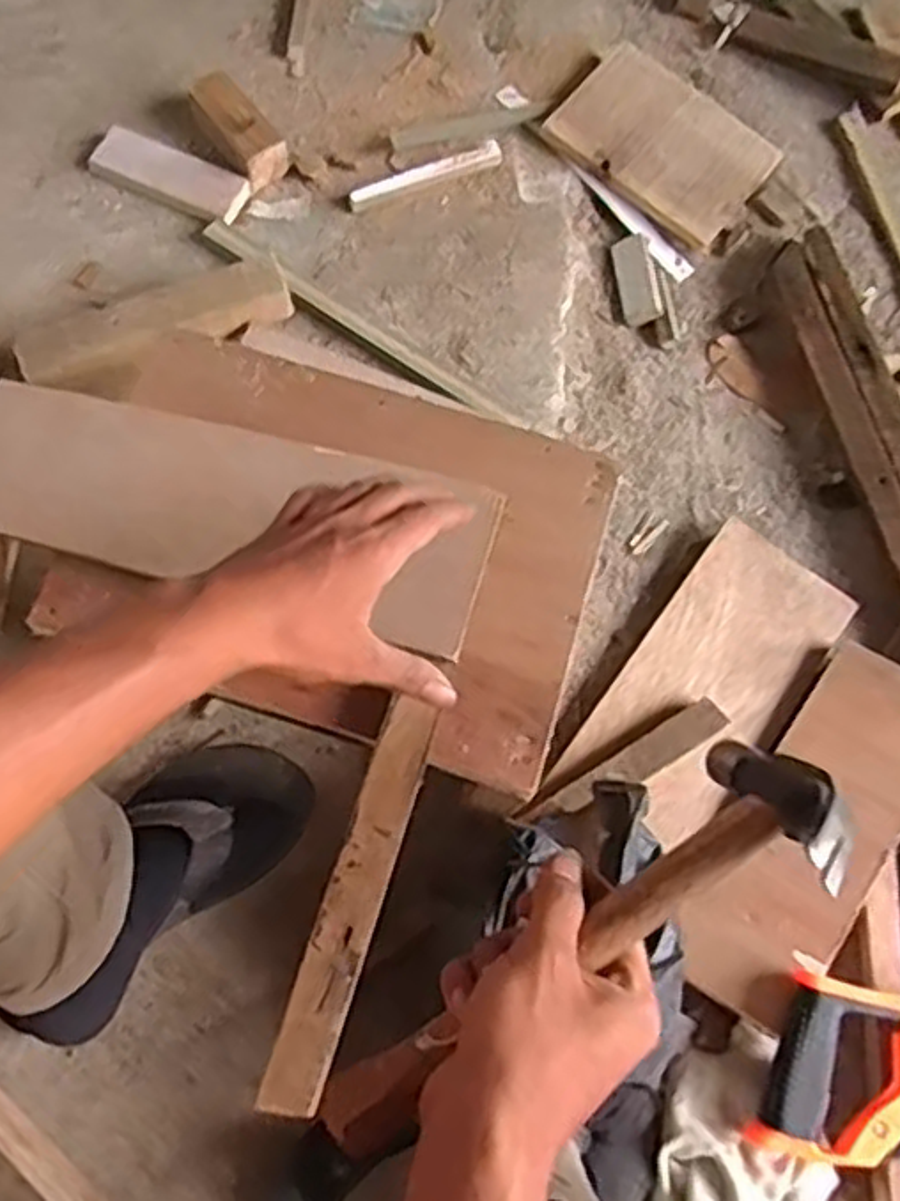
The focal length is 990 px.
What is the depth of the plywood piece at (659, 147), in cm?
97.9
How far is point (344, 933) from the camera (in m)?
0.53
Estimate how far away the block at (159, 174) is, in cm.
95.9
